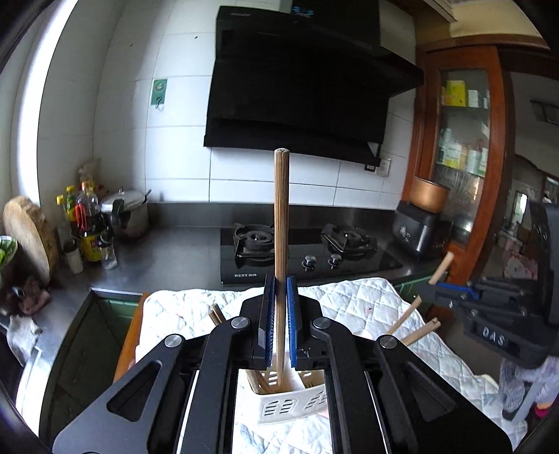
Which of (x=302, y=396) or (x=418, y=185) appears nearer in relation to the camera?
(x=302, y=396)

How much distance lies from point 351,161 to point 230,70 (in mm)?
720

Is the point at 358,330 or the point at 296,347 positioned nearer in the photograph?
the point at 296,347

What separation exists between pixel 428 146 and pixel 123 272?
5.364ft

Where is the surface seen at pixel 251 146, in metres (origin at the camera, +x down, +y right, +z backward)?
(-0.342, -0.134, -0.882)

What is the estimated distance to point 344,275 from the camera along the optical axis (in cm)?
73.7

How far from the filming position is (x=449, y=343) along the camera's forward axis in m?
0.941

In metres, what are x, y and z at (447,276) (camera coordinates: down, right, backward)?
(0.276, 0.904, -0.902)

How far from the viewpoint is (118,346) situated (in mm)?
544

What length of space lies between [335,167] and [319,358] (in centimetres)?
110.9

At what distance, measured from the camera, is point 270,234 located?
2.901 feet

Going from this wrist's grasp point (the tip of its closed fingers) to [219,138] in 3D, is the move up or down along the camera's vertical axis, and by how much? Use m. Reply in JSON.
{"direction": "up", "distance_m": 0.405}

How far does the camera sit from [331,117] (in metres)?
0.886

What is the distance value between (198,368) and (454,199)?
135.3 cm

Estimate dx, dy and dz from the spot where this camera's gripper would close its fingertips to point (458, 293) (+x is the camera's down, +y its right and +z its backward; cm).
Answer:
(2.4, 15.4, -0.3)

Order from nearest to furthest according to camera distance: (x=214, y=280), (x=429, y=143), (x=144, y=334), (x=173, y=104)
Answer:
(x=144, y=334) < (x=214, y=280) < (x=173, y=104) < (x=429, y=143)

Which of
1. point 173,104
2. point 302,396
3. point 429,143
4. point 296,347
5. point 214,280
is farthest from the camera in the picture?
point 429,143

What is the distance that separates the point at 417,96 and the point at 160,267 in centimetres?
166.2

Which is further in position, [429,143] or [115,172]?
[429,143]

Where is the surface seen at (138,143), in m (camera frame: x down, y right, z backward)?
(-0.384, -0.664, -0.785)

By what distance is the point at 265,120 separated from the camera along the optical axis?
82.6 centimetres

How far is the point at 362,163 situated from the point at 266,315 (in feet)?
3.889

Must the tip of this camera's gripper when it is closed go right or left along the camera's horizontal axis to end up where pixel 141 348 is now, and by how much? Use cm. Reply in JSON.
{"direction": "left", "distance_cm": 28.6}

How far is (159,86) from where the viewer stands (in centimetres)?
71.2

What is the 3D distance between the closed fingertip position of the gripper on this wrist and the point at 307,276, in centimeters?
60.7

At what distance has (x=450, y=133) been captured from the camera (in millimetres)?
896

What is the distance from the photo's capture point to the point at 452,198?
37.26 inches
